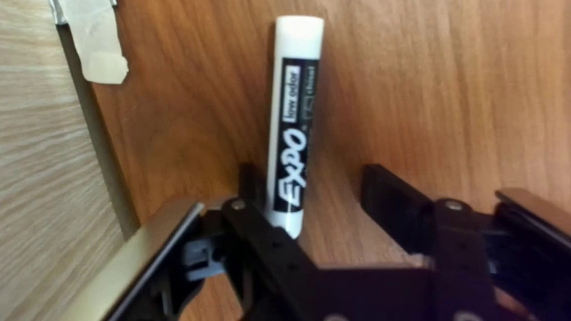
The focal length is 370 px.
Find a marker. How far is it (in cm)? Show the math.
Location: (294, 126)
Endpoints: (269, 126), (311, 128)
Apparent span = sqrt((311 - 269)^2 + (128 - 126)^2) = 42 px
Real span: about 1.7 cm
Distance = focal length * real span / apparent span = 370 * 1.7 / 42 = 15.0 cm
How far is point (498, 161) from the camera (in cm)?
16.4
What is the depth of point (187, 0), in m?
0.159
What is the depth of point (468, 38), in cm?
15.3
